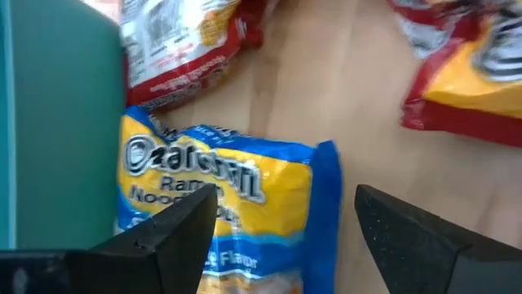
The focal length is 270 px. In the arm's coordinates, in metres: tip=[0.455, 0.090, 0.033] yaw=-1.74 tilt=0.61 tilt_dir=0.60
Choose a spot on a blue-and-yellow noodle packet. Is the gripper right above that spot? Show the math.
Blue-and-yellow noodle packet: at (244, 176)
Going straight down, the gripper lands at: (287, 195)
Error right in the picture ≈ -0.017 m
Error up in the picture ≈ 0.008 m
Picture right, in the arm's axes = (cos(yaw), sin(yaw)) = (cos(-1.74), sin(-1.74)) = (-0.168, -0.986)
Picture up, in the arm's axes = (-sin(yaw), cos(yaw)) = (0.986, -0.168)
Move = error right * picture right + error up * picture up = -0.017 * (-0.168, -0.986) + 0.008 * (0.986, -0.168) = (0.011, 0.015) m
Target = tip + move = (0.455, 0.090) + (0.011, 0.015) = (0.466, 0.105) m
Length of the move = sqrt(0.011^2 + 0.015^2) = 0.019 m
Lined up (within 0.02 m)? 0.019 < 0.02, so yes
